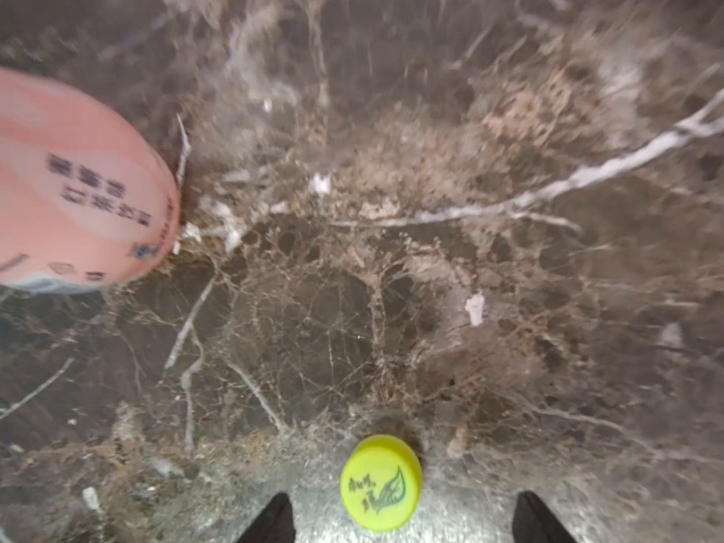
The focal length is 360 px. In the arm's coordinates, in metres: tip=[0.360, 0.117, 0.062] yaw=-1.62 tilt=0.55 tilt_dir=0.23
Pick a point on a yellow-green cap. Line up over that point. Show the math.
Yellow-green cap: pixel (382, 475)
Where the gripper would land: (421, 463)
Offset right in the image ≈ -0.014 m
Offset up in the image ≈ -0.003 m
Image right, in the arm's axes = (cos(yaw), sin(yaw)) = (cos(-1.62), sin(-1.62)) = (-0.049, -0.999)
Image up, in the arm's axes = (-sin(yaw), cos(yaw)) = (0.999, -0.049)
Move = offset right × image right + offset up × image up = -0.014 × (-0.049, -0.999) + (-0.003) × (0.999, -0.049) = (-0.002, 0.014) m
Target = tip + move = (0.360, 0.117) + (-0.002, 0.014) = (0.358, 0.131) m
Length of the move = √((-0.002)² + 0.014²) = 0.014 m
Lined up already (within 0.02 m)? 0.014 < 0.02, so yes
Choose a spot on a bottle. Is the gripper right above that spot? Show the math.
Bottle: pixel (38, 193)
Where the gripper would land: (421, 463)
Offset right in the image ≈ -0.101 m
Offset up in the image ≈ 0.081 m
Image right, in the arm's axes = (cos(yaw), sin(yaw)) = (cos(-1.62), sin(-1.62)) = (-0.049, -0.999)
Image up, in the arm's axes = (-sin(yaw), cos(yaw)) = (0.999, -0.049)
Move = offset right × image right + offset up × image up = -0.101 × (-0.049, -0.999) + 0.081 × (0.999, -0.049) = (0.086, 0.097) m
Target = tip + move = (0.360, 0.117) + (0.086, 0.097) = (0.446, 0.214) m
Length of the move = √(0.086² + 0.097²) = 0.130 m
Lined up (within 0.02 m)? 0.130 ≥ 0.02, so no
